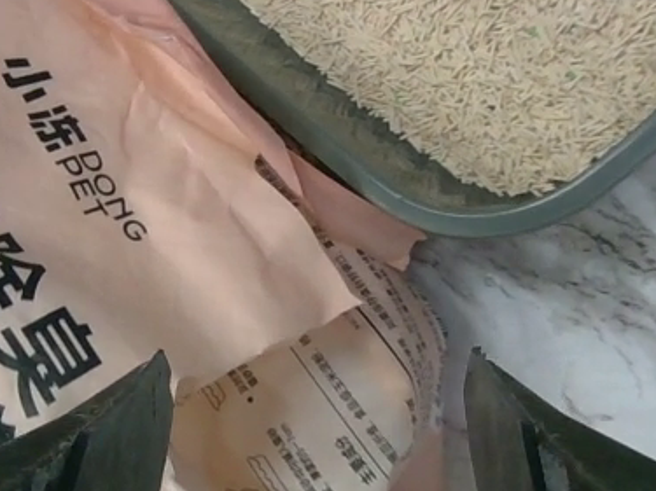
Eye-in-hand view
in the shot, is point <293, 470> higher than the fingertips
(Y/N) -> N.
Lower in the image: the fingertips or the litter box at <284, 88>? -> The fingertips.
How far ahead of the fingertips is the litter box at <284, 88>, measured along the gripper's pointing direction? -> 0.143 m.
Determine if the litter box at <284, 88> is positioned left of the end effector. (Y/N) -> Y.
